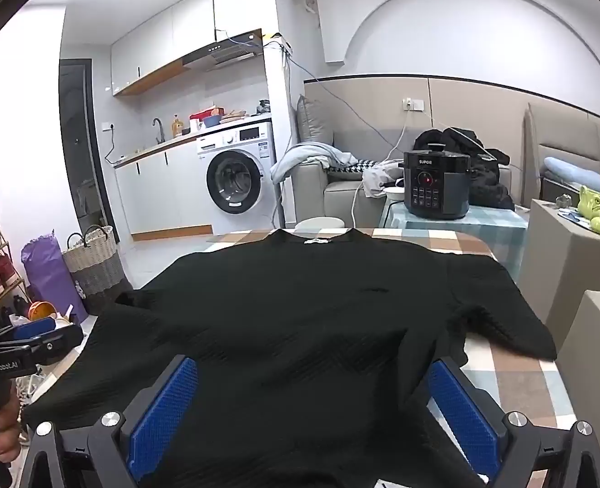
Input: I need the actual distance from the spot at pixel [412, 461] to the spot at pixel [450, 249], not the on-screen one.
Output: 424 mm
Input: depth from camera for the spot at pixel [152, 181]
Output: 2577 mm
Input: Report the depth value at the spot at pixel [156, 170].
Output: 2516 mm
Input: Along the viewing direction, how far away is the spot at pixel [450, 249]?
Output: 488 mm
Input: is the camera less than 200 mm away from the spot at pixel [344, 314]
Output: no
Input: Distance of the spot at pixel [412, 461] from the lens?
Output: 152 mm
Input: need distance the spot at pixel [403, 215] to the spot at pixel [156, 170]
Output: 2442 mm
